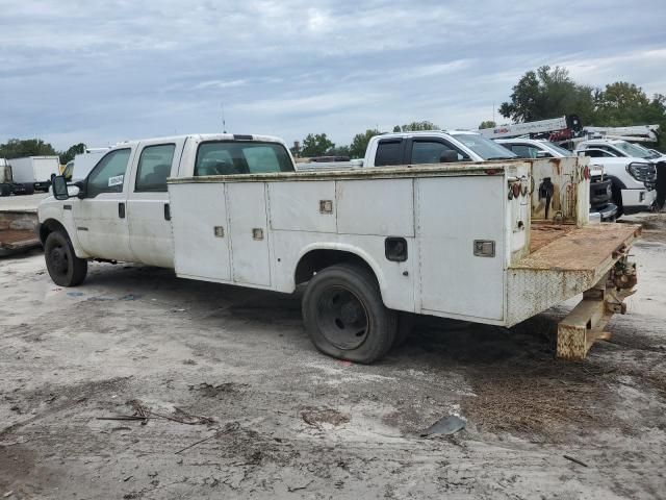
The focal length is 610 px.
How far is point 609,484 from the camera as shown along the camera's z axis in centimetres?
321

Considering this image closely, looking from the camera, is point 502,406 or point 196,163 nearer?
point 502,406

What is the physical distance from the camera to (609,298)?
512 centimetres

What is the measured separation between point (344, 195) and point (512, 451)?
2289 mm

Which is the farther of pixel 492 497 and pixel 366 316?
pixel 366 316

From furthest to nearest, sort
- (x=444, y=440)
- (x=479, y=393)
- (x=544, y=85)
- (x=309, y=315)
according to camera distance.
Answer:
(x=544, y=85) > (x=309, y=315) > (x=479, y=393) > (x=444, y=440)

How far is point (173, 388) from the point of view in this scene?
4.80m

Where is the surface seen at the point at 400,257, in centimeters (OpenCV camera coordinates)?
(51, 6, 460)

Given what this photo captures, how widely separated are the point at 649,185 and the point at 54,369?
44.1ft

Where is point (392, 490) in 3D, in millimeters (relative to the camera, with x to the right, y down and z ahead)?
(320, 1281, 3246)

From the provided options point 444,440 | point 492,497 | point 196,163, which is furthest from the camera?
point 196,163

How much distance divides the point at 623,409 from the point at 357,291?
81.5 inches

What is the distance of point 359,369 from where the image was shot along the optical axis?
16.5 ft

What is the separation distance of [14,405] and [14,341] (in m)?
1.92

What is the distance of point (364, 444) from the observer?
3.77m

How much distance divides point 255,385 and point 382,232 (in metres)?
1.56

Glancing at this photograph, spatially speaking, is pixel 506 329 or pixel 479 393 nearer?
pixel 479 393

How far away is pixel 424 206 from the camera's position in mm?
4383

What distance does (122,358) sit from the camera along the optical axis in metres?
5.58

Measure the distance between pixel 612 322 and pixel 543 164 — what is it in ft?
5.66

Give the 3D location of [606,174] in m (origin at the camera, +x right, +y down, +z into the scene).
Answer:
(6.32, -1.75, 14.06)

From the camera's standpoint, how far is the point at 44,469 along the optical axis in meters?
3.65

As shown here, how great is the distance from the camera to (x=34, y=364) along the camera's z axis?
5.52 metres
